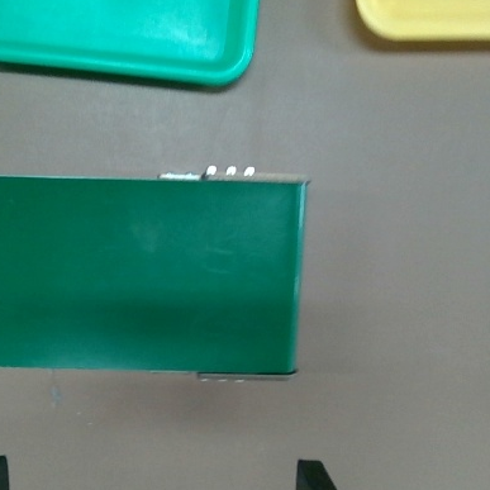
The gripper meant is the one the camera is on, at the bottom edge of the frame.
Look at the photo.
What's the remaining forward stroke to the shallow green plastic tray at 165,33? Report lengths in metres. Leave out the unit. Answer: 0.274
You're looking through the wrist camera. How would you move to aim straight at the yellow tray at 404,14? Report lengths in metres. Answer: 0.191 right, 0.262 up
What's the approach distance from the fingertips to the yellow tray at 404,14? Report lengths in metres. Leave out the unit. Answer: 0.268
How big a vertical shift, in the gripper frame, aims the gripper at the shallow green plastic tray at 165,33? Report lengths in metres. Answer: 0.248 up
